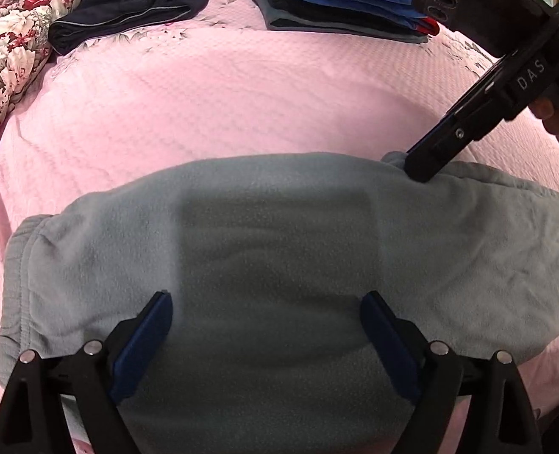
Give the depth of the pink bedspread at 222,94 relative to the camera. Give it in mm.
185 millimeters

So how far is the grey fleece pants at 265,276 from the pink bedspread at 222,94, in mm?
151 millimeters

What's the range from the camera to the spot at 65,105, in mm?
177 millimeters

What's the z-distance of the grey fleece pants at 265,276 from the camera, in mm?
113 millimeters

What's the z-distance of the spot at 204,304 from the camera, in mm?
107 millimeters

